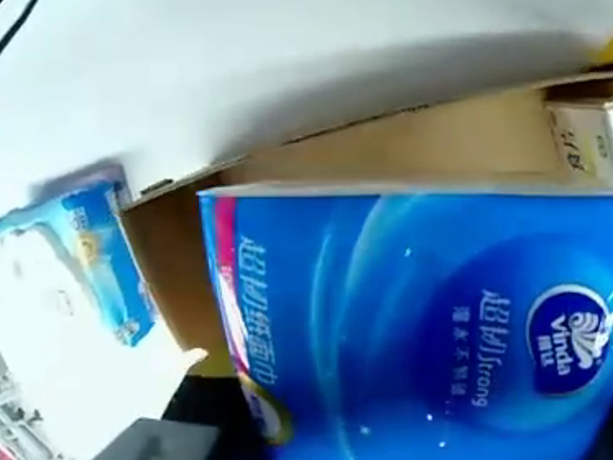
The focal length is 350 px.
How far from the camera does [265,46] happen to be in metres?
0.174

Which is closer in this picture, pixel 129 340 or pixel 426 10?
pixel 426 10

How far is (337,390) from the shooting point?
6.3 cm

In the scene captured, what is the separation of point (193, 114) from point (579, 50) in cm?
24.1

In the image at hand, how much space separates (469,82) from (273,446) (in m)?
0.189

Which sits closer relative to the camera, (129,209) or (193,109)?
(129,209)

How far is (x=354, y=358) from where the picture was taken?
0.198 feet

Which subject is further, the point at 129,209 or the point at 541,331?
the point at 129,209

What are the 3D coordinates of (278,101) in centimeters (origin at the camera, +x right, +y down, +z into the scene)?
(-1.8, -7.0, 18.4)

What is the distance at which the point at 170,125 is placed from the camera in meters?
0.198

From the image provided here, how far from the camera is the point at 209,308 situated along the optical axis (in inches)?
6.55

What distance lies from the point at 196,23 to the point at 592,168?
23.7cm

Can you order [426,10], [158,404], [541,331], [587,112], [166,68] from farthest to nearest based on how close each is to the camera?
[158,404] → [166,68] → [426,10] → [587,112] → [541,331]

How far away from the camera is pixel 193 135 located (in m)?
0.198

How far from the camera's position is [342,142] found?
18.3cm

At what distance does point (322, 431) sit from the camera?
0.067 meters

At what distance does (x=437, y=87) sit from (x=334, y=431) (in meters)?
0.171

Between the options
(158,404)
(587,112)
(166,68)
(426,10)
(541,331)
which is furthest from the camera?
(158,404)

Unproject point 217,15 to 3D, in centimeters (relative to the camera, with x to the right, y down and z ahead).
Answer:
(-6.1, -12.1, 17.2)

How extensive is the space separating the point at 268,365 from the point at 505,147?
17.3cm

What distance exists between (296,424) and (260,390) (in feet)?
0.036

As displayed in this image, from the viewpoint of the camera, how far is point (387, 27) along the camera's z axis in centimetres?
16.0

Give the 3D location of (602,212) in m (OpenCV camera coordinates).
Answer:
(0.047, -0.002, 0.041)
